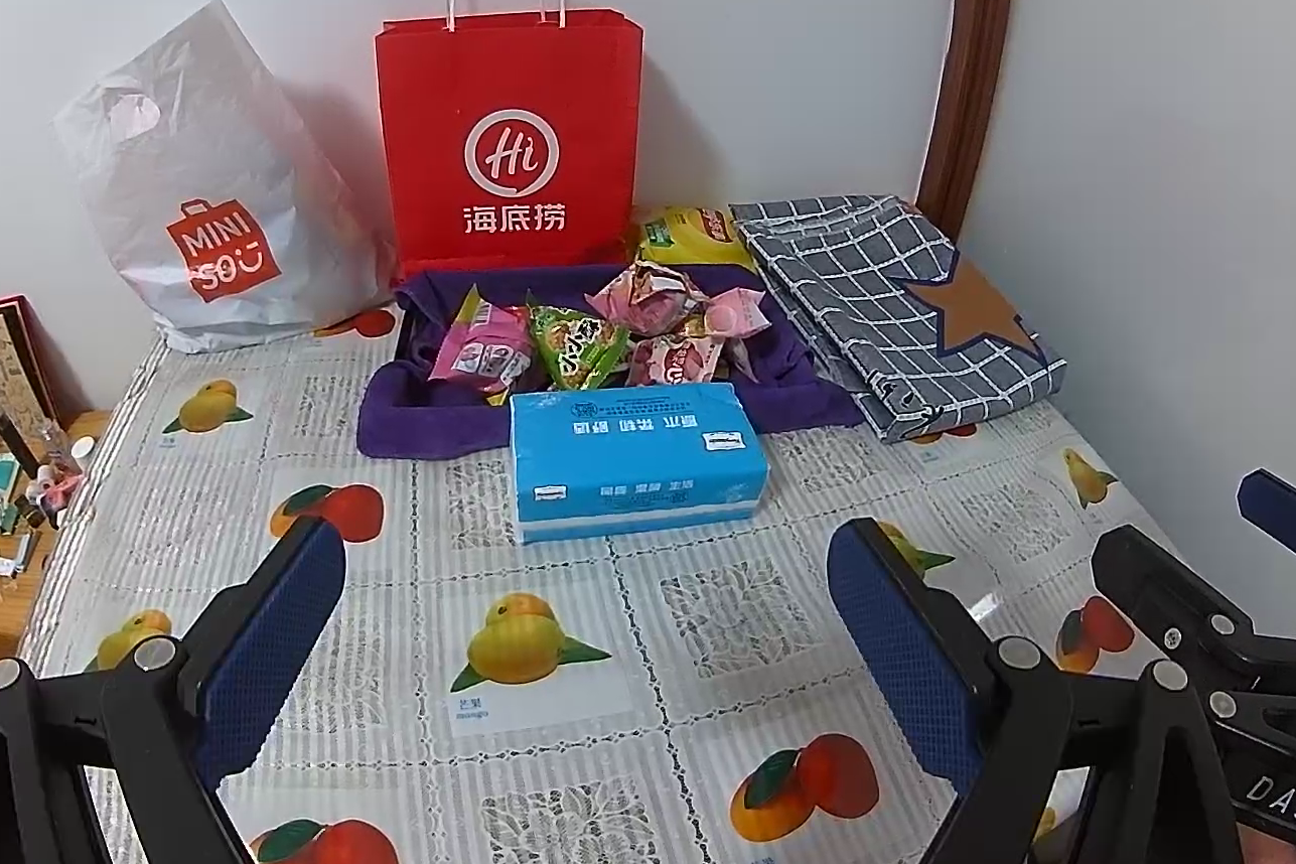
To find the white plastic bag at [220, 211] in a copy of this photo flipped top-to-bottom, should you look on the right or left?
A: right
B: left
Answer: B: left
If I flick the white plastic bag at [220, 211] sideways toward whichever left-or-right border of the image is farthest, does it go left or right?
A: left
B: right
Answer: B: right
